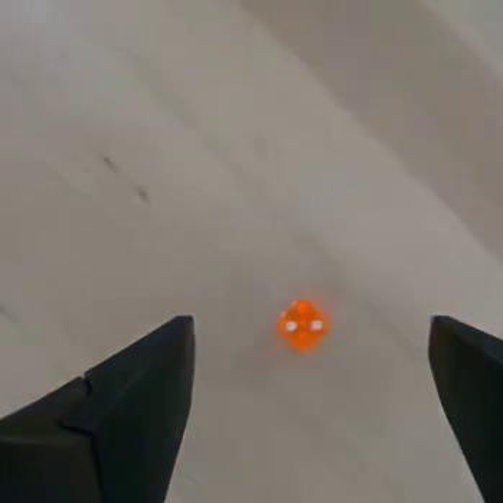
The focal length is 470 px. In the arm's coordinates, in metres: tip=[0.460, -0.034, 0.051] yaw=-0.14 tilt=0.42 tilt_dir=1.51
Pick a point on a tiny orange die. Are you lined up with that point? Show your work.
Tiny orange die: at (304, 325)
Going straight down, the gripper lands at: (310, 319)
Error right in the picture ≈ -0.002 m
Error up in the picture ≈ -0.001 m
Picture right, in the arm's axes = (cos(yaw), sin(yaw)) = (cos(-0.14), sin(-0.14)) = (0.990, -0.140)
Picture up, in the arm's axes = (-sin(yaw), cos(yaw)) = (0.140, 0.990)
Move = error right × picture right + error up × picture up = -0.002 × (0.990, -0.140) + (-0.001) × (0.140, 0.990) = (-0.002, -0.001) m
New position = tip + move = (0.460, -0.034) + (-0.002, -0.001) = (0.458, -0.035) m
Distance to move = √((-0.002)² + (-0.001)²) = 0.002 m
Lined up (within 0.02 m)? 0.002 < 0.02, so yes
